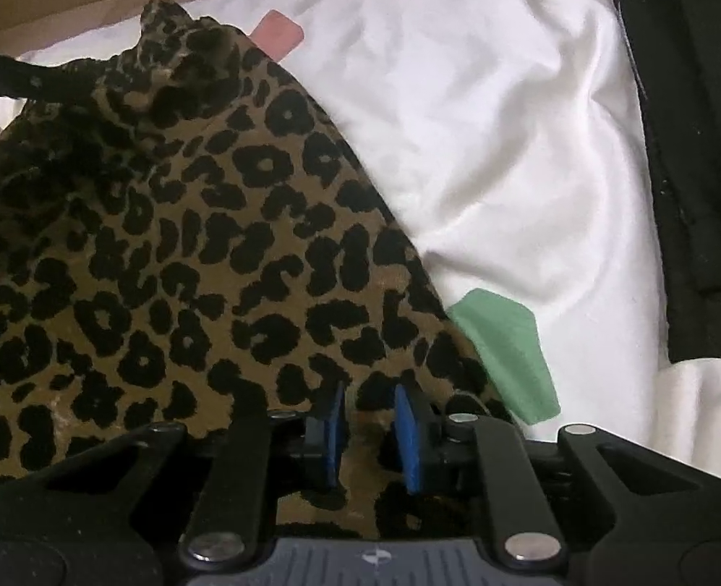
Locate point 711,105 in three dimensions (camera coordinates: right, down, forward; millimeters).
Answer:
(140, -74, 173)

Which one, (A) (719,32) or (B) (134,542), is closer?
(B) (134,542)

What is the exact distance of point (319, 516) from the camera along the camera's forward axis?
0.165 m

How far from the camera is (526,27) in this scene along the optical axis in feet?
0.770

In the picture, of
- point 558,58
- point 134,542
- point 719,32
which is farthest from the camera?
point 558,58

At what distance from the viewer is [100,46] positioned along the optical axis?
1.222 feet

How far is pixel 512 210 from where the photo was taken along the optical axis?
200 millimetres

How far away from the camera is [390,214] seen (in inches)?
7.99

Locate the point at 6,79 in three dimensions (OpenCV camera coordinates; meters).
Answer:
(-0.172, -0.099, 0.203)

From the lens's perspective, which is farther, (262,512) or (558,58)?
(558,58)

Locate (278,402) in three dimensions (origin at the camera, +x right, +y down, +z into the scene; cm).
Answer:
(-2.9, 3.8, 18.5)

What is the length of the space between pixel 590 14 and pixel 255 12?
0.214 metres

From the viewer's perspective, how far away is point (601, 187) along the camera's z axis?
19.0 centimetres

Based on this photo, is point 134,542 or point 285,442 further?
point 285,442

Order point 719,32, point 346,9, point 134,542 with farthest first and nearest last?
point 346,9 > point 719,32 > point 134,542

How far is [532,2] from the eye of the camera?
24.2cm

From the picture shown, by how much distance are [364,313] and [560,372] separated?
0.069m

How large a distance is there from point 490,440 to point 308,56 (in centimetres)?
25.4

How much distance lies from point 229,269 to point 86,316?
0.075m

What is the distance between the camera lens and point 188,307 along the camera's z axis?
21.0 cm

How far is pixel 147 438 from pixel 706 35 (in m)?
0.251

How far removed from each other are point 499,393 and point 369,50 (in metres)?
0.197

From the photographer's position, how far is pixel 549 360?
0.169 metres
